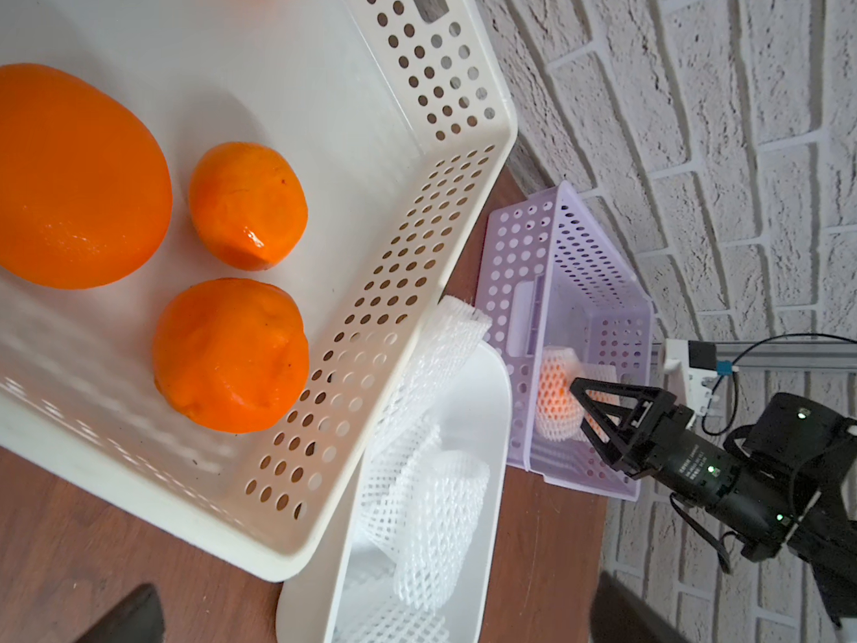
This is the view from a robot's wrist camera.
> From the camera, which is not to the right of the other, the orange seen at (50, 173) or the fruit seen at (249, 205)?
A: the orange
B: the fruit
A
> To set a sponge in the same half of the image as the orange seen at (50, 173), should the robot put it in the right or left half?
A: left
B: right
A
